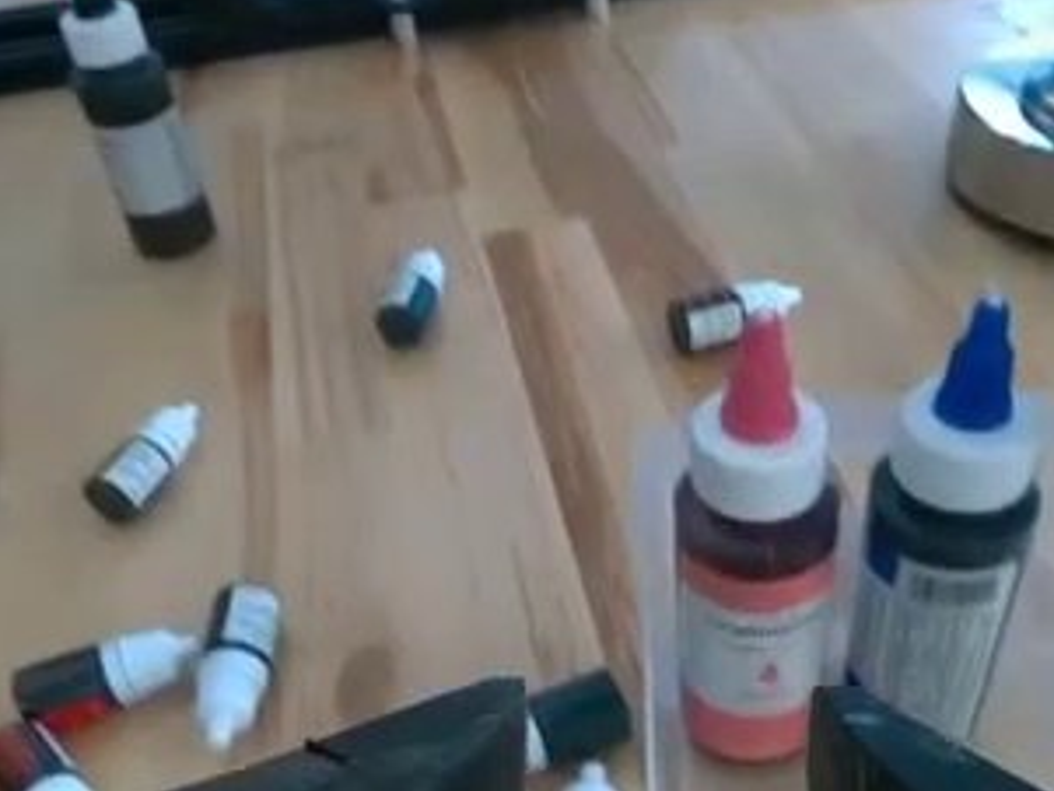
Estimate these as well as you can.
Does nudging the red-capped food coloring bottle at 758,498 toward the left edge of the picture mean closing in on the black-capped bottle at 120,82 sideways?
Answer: yes
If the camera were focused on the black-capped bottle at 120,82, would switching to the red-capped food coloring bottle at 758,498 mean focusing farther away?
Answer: no
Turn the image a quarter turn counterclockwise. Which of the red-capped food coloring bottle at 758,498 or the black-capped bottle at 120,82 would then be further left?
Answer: the black-capped bottle
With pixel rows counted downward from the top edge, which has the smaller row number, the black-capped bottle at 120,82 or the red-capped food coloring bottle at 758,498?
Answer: the black-capped bottle
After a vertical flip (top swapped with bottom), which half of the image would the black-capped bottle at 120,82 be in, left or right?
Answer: left
